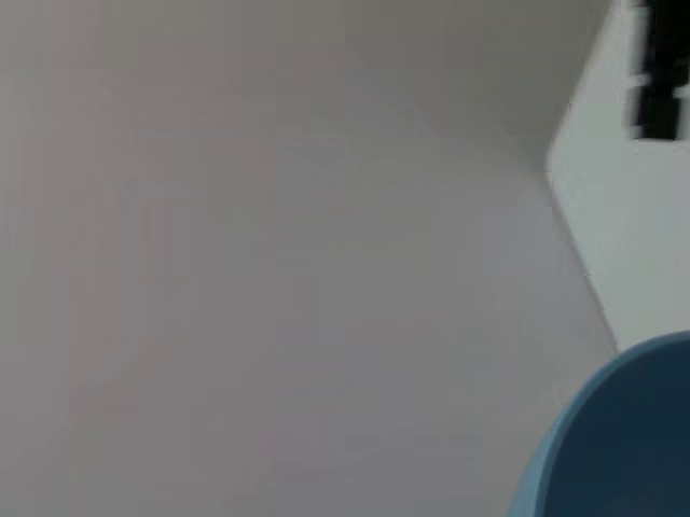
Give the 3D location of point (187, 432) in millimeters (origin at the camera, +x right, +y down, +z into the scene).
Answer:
(-101, 115, 442)

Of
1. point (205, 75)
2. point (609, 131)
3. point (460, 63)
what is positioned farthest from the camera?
point (460, 63)

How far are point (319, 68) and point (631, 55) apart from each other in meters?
0.37

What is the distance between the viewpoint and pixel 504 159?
74.0cm

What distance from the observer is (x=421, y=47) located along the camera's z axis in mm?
883

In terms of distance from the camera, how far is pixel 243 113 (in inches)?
28.08

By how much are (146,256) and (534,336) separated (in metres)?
0.33

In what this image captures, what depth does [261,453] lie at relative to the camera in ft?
1.45

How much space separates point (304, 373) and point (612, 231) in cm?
30.4

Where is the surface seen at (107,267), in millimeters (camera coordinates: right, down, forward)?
(-184, 5, 528)

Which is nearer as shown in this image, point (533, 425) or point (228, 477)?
point (228, 477)

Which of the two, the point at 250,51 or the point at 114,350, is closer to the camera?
the point at 114,350

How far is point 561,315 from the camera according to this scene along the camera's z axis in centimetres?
58.7

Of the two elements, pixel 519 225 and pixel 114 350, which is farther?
pixel 519 225

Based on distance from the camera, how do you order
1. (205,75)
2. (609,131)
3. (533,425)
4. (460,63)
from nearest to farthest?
(533,425)
(609,131)
(205,75)
(460,63)

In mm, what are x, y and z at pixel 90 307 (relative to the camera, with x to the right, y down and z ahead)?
(-187, 35, 499)

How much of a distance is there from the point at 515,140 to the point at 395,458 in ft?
1.47

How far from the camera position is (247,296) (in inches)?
21.06

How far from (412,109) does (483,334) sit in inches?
13.07

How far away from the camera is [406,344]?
0.53 metres

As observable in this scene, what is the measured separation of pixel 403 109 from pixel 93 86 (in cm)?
34.4

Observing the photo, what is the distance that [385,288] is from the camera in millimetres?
573

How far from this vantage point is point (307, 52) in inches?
32.61
